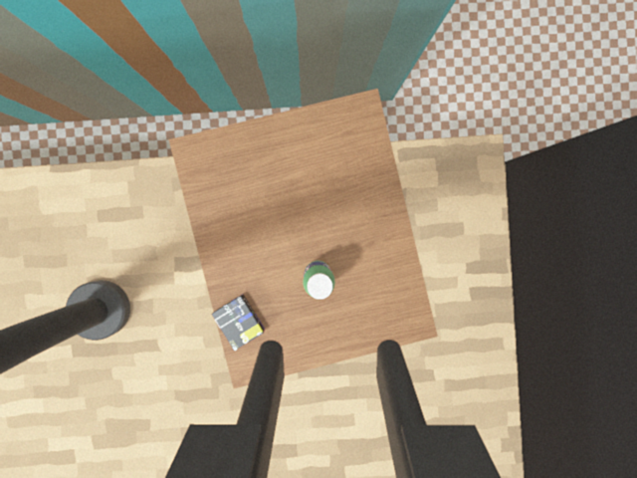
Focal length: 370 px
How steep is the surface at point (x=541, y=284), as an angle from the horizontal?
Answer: 90°
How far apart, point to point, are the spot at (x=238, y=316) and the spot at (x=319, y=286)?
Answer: 17.5 cm
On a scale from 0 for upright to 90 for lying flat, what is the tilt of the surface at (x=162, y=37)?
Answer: 0°
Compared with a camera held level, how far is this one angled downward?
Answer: 88°
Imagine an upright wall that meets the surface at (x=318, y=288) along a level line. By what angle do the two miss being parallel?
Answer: 90°
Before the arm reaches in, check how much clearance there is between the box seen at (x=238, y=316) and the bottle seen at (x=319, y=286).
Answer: 9.5 cm
